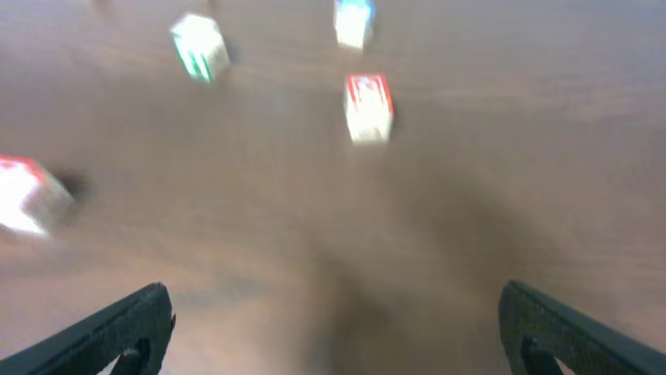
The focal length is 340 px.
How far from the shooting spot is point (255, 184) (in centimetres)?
24.7

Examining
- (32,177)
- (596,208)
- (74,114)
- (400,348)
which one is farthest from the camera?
(74,114)

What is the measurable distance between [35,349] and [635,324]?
273 millimetres

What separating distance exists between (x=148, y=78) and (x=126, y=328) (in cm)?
29.7

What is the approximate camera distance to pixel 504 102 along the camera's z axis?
0.988 feet

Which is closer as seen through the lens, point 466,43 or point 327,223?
point 327,223

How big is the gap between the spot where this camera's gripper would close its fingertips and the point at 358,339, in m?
0.109

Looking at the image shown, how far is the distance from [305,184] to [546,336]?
0.190 meters

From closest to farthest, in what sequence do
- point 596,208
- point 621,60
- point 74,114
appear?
1. point 596,208
2. point 74,114
3. point 621,60

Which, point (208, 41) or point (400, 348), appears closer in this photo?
point (400, 348)

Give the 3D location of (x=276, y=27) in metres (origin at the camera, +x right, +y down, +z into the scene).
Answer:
(-0.058, -0.170, 0.362)

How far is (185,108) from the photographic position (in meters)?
0.290

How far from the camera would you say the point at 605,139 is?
0.914 feet

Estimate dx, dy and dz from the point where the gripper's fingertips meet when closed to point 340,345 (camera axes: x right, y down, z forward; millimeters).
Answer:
(6, 54, 93)

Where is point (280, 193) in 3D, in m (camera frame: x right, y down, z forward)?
(-0.036, 0.005, 0.243)

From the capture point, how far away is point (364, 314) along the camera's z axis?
0.197 metres

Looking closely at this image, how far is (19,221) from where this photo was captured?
21.6 centimetres

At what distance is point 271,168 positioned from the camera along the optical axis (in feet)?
0.839

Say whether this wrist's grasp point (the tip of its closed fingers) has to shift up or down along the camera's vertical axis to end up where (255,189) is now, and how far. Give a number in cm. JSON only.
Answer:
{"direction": "up", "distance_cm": 3.3}

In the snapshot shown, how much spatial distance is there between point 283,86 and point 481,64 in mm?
196

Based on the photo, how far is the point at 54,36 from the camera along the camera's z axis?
347 millimetres

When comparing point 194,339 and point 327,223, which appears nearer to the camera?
point 194,339

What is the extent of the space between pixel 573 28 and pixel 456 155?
25.2 centimetres

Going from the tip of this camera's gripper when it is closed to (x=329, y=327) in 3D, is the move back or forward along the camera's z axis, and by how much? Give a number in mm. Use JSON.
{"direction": "forward", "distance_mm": 98}

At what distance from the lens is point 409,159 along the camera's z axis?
0.262 metres

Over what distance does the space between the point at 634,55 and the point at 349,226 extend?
0.359 meters

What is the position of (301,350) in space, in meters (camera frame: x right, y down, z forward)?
(-0.016, 0.091, 0.186)
